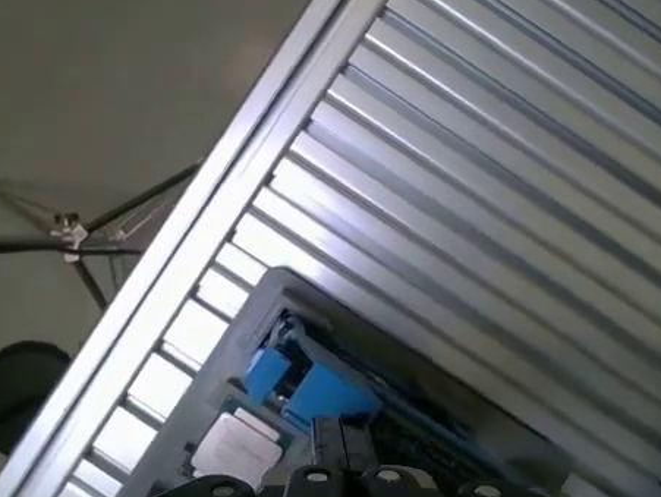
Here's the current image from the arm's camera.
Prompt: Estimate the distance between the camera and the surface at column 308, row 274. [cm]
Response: 34.6

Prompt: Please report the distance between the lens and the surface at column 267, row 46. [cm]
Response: 115.3

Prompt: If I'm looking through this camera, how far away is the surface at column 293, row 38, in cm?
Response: 34.7

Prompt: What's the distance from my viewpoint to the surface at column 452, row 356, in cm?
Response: 35.0

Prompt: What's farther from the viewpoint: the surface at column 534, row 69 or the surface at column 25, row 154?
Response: surface at column 25, row 154

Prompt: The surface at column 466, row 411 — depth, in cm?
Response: 34.6

